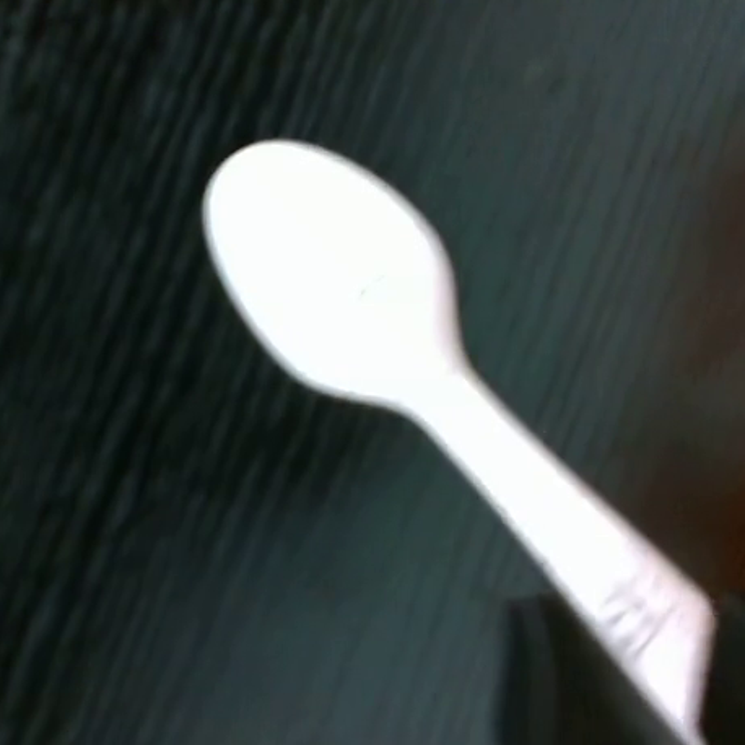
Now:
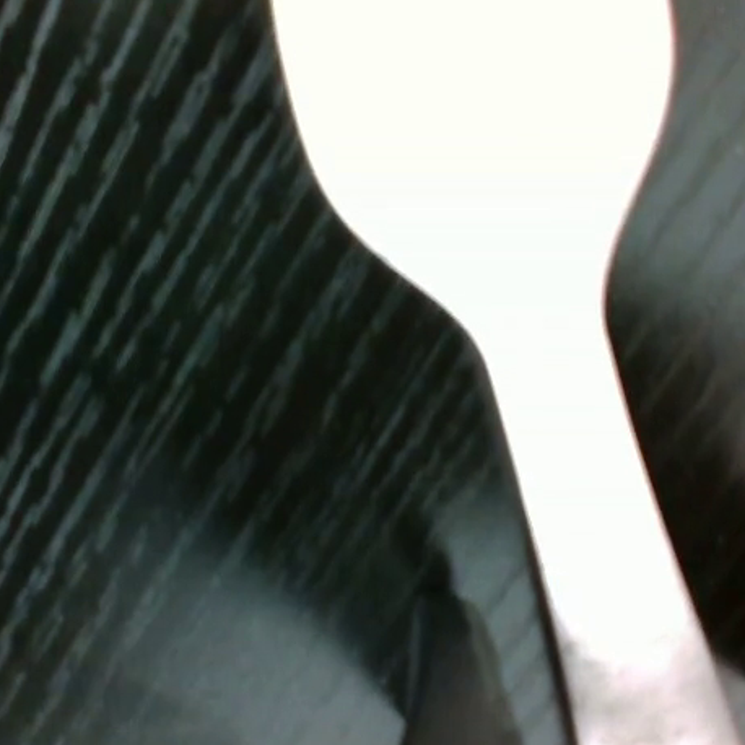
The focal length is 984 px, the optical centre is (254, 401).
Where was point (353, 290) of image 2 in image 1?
[51, 616]
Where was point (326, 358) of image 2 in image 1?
[44, 657]
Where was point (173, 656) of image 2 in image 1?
out of view
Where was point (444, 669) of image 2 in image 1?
on the gripper
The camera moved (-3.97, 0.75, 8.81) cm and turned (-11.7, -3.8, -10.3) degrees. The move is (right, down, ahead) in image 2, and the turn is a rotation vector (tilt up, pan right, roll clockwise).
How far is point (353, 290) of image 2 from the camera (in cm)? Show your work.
Same point in image 1: (51, 616)
Lens distortion: small
Corrected for the turn = (51, 616) rotated by (11.7, 3.8, 10.3) degrees = (105, 379)
Shift in x = 105 − 353 = -248 px
Pixels from centre = 105 − 254 = -149 px
Depth = (focal length × move right − pixels from centre × move ahead) ÷ shift = (984 × (-3.97) − (-149) × 8.81) ÷ (-248) = (-3906.48 − (-1312.69)) ÷ (-248) = -2593.79 ÷ (-248) = 10.5 cm
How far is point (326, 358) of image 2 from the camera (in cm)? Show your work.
Same point in image 1: (44, 657)
Lens distortion: small
Corrected for the turn = (44, 657) rotated by (11.7, 3.8, 10.3) degrees = (93, 416)
Shift in x = 93 − 326 = -233 px
Pixels from centre = 93 − 254 = -161 px
Depth = (focal length × move right − pixels from centre × move ahead) ÷ shift = (984 × (-3.97) − (-161) × 8.81) ÷ (-233) = (-3906.48 − (-1418.41)) ÷ (-233) = -2488.07 ÷ (-233) = 10.7 cm
